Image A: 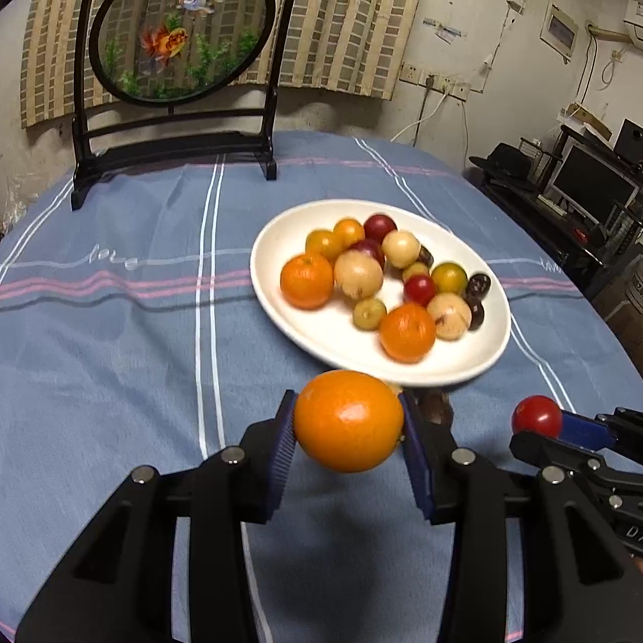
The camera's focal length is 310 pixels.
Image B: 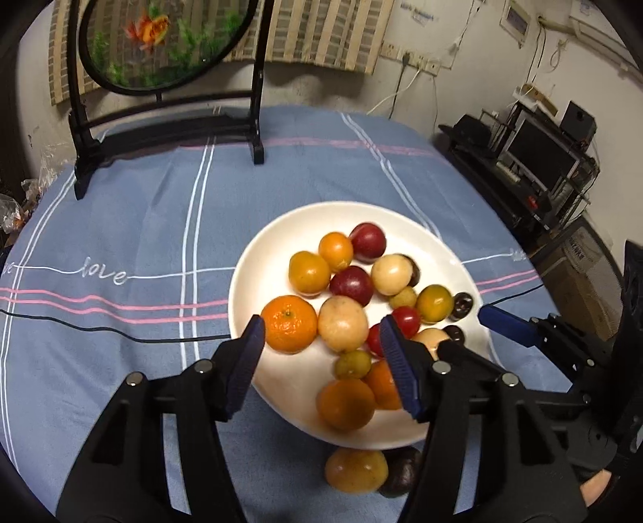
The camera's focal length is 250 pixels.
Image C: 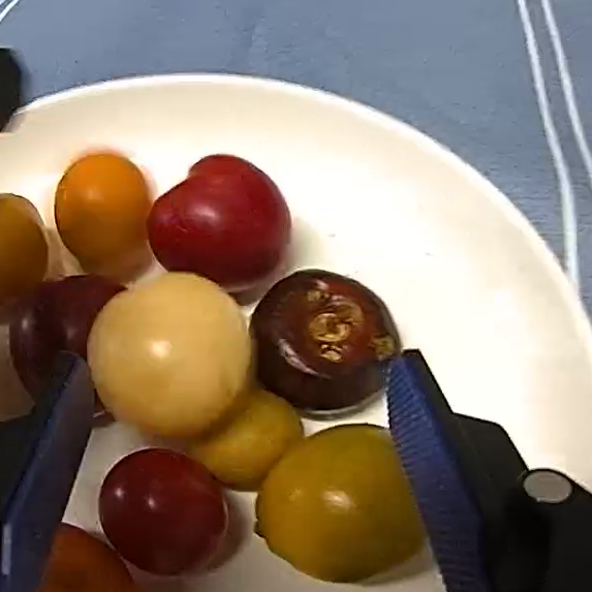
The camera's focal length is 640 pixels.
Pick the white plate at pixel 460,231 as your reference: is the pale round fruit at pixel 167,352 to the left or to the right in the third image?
Left.

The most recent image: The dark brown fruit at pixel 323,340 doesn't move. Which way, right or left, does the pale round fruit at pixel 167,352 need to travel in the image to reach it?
Right.

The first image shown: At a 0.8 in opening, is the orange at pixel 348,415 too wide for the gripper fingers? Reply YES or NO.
YES.

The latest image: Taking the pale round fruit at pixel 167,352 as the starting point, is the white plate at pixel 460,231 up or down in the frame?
Up.

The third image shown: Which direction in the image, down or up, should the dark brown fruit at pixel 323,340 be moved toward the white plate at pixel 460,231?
Up.

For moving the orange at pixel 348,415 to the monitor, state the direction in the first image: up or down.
Up.

